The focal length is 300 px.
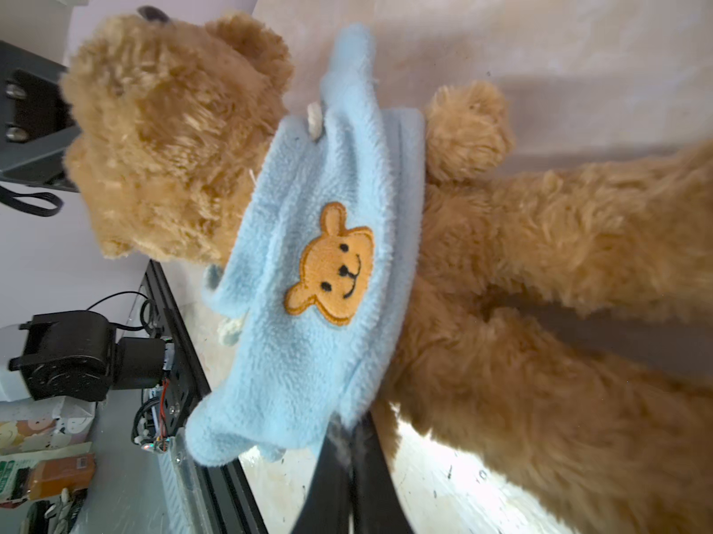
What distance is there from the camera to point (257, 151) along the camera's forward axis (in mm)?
128

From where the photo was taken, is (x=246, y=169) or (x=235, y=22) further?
(x=235, y=22)

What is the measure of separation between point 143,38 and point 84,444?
820 millimetres

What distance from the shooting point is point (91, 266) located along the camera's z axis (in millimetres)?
595

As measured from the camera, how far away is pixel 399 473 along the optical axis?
0.179 meters

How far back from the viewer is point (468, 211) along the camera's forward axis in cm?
11.9

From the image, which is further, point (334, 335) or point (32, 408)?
point (32, 408)

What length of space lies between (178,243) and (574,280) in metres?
0.161

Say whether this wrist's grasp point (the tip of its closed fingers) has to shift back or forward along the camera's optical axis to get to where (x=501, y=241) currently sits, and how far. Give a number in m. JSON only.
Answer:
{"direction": "forward", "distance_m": 0.020}

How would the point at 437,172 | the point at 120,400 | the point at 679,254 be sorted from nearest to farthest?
the point at 679,254
the point at 437,172
the point at 120,400

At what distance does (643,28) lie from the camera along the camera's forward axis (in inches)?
5.51

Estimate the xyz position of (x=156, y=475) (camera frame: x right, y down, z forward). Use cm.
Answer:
(-25.6, 24.9, 38.9)

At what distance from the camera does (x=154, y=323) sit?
0.498 meters

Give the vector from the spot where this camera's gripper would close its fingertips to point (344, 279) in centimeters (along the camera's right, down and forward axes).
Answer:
(-0.1, -4.3, 0.1)

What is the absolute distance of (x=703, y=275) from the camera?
8.3 centimetres

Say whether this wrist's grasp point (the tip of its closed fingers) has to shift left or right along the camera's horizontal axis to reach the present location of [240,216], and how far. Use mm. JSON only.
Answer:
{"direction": "left", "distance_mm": 46}

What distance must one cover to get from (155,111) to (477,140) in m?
0.125

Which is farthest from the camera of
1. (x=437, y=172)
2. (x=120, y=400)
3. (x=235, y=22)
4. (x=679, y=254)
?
(x=120, y=400)

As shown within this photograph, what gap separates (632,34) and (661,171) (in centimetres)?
10.4

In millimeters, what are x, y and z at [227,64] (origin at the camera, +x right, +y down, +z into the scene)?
(-56, -83, 127)

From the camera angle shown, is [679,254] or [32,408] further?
[32,408]

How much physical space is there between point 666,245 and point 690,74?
9.7cm

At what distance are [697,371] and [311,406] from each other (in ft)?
0.451

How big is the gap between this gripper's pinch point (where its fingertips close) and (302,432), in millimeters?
14

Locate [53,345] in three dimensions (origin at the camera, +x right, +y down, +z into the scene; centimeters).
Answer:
(-33.2, 8.1, 32.5)

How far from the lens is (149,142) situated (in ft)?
0.381

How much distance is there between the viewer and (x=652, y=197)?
0.088 m
